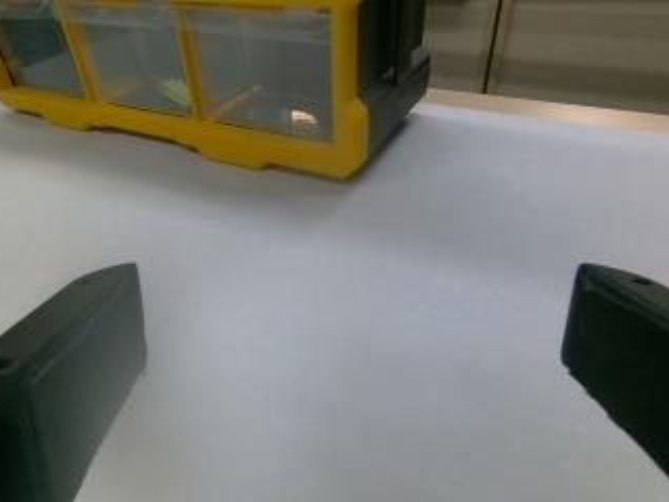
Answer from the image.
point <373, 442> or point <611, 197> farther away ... point <611, 197>
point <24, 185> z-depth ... 31.9 cm
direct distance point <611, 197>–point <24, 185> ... 39.8 cm
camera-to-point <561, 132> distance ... 36.1 cm
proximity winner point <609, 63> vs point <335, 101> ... point <335, 101>
